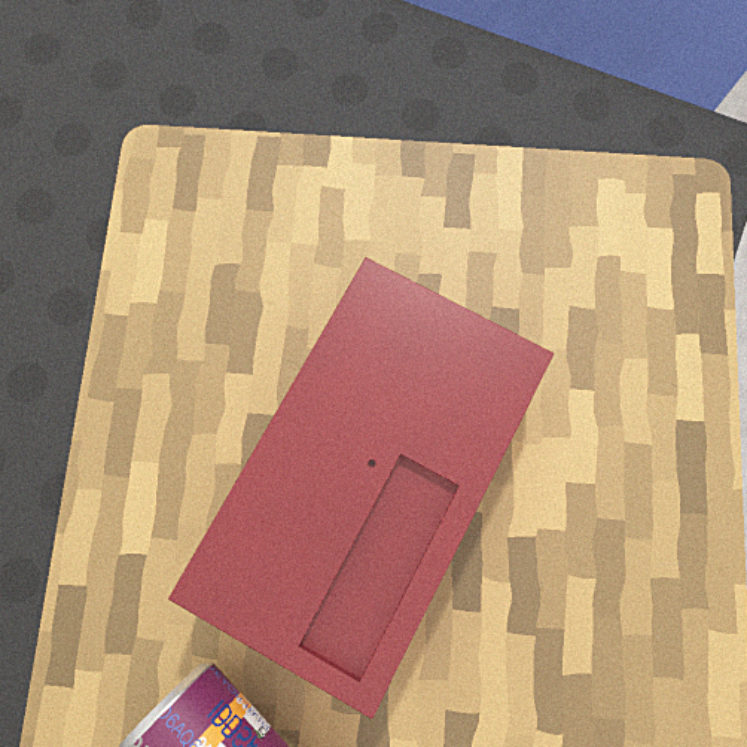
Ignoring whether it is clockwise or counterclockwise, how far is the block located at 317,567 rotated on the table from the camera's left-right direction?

Roughly 61 degrees.

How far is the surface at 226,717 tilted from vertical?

Roughly 32 degrees.

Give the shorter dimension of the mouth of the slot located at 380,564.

Roughly 3.5 centimetres.

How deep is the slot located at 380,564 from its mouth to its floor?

Roughly 0.8 centimetres.

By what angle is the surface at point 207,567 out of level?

Roughly 0 degrees.

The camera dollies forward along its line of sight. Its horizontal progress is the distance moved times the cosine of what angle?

Roughly 79 degrees.

